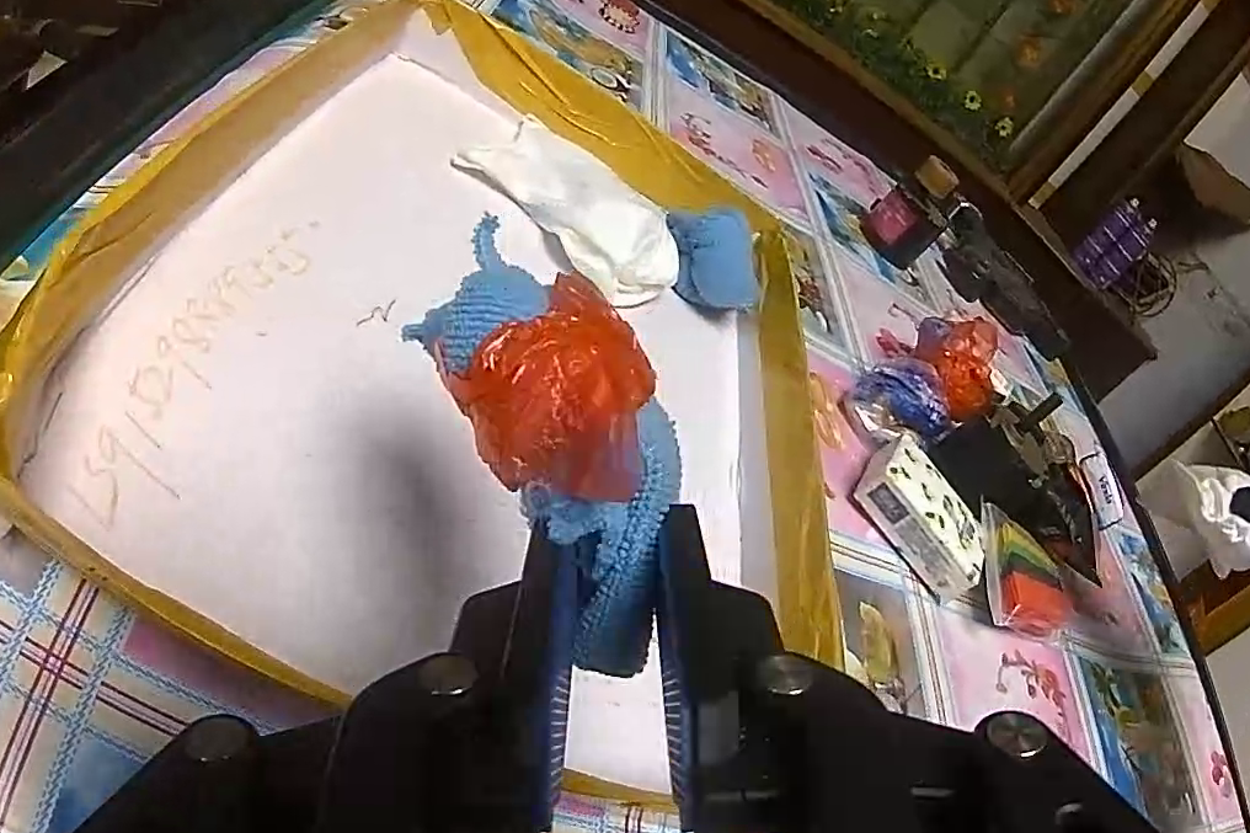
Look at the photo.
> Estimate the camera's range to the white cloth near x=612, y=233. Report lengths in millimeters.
317 millimetres.
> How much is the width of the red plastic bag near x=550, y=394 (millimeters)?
32 millimetres.
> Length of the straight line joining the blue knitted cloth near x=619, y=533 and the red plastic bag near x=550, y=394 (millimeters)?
24 millimetres.
